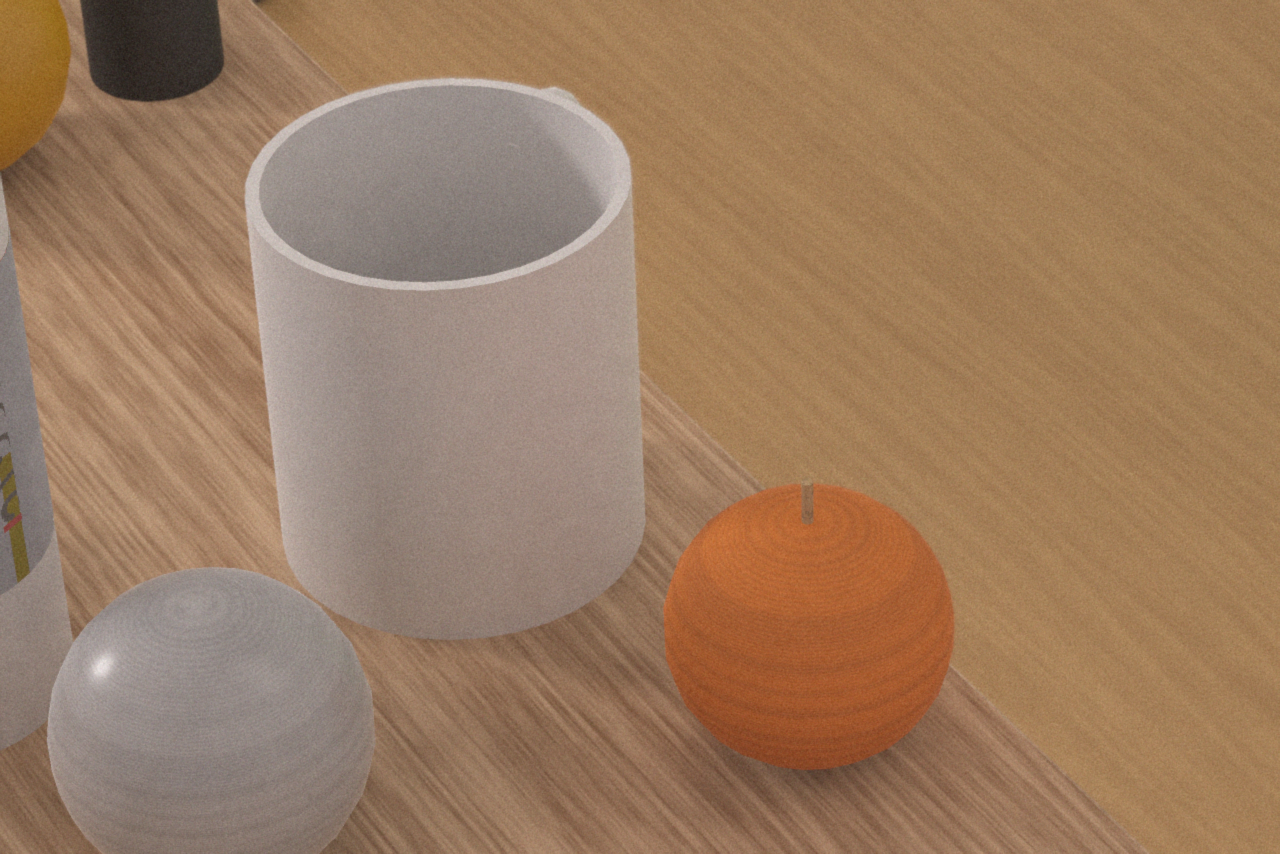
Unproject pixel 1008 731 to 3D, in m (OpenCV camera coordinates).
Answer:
(0.079, 0.065, 0.844)

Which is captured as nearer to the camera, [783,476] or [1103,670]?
[1103,670]

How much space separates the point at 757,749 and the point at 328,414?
119 millimetres

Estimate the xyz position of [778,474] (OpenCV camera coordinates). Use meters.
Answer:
(0.071, 0.024, 2.013)

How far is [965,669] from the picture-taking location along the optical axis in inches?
74.20

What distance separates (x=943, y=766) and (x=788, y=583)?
0.06 metres

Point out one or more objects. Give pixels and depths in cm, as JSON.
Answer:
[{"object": "ball", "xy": [211, 720], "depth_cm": 76.9}]

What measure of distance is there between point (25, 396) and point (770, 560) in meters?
0.16

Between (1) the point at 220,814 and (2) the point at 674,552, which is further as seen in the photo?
(2) the point at 674,552

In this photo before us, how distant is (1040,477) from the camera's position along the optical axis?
2004mm

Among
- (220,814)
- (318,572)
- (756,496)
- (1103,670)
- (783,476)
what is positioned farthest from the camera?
(783,476)

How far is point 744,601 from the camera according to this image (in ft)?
2.64

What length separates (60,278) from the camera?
99.5 centimetres

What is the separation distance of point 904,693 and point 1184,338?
1.31 m

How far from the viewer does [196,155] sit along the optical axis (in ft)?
3.41

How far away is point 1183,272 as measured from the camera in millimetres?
2146

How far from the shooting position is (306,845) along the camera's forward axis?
788mm

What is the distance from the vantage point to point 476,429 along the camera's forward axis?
841mm
